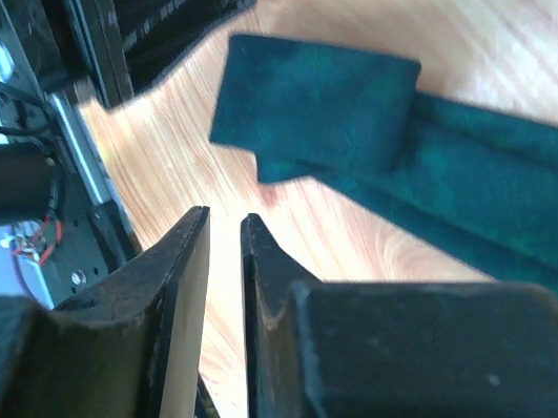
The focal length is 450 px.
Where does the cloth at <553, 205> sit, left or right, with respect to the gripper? right
